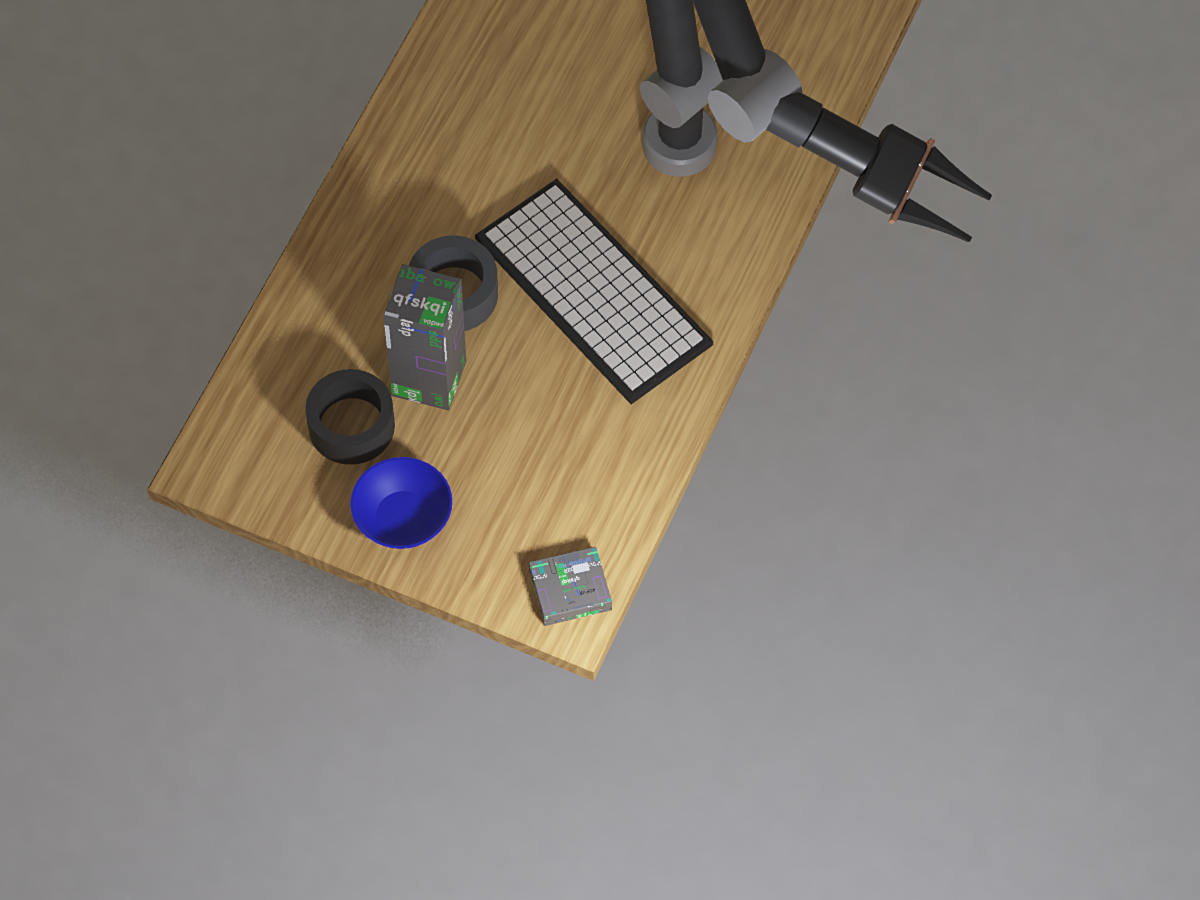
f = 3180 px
- Is the camera more than 1.8 m away from the bowl at pixel (401, 502)? Yes or no?
= yes
- Say the depth of the keyboard at pixel (594, 291). [metres] Digits only.
= 3.87
- Camera distance of the box at pixel (570, 586) in metres? Digits only.
= 3.68
- what is distance of the spot at pixel (763, 139) to the camera
[metres] Digits only.
= 4.00
- The spot at pixel (1112, 646) — depth in metres? Digits only.
= 4.43
- Which is nearest the camera out of the spot at pixel (502, 253) and the spot at pixel (94, 107)?
= spot at pixel (502, 253)
- How far is the spot at pixel (849, 186) from me, looking through this camera in metres? Digits only.
= 4.77
- Range to the spot at pixel (304, 192) in metres? Digits only.
= 4.76
